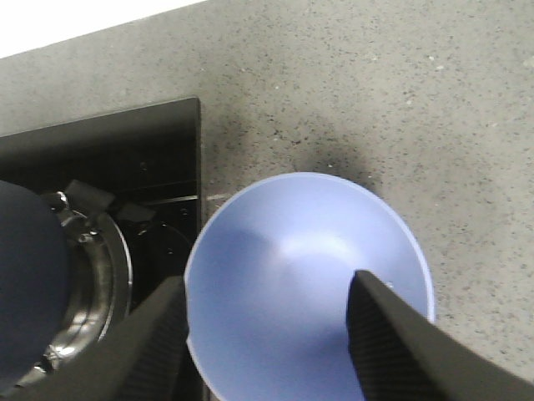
Left or right of the claw is the light blue bowl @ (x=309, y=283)?

right

Left or right of the claw is the pot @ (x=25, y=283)?

left

Would a 0.2 meters advance of the TCP along its approach vector fall short of the pot?

no

